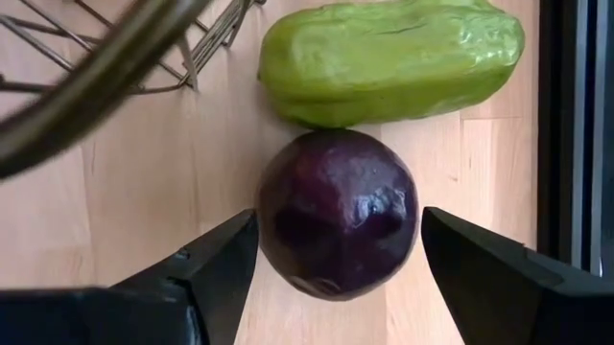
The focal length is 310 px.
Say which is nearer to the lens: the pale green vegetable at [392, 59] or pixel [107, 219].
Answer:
the pale green vegetable at [392, 59]
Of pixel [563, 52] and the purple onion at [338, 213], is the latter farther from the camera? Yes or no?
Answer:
no
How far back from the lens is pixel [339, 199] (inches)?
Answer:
approx. 4.1 in
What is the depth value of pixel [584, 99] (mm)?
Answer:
approx. 177 mm
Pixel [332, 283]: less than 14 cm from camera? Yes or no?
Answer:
yes
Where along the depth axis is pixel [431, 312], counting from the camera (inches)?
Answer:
approx. 7.1 in
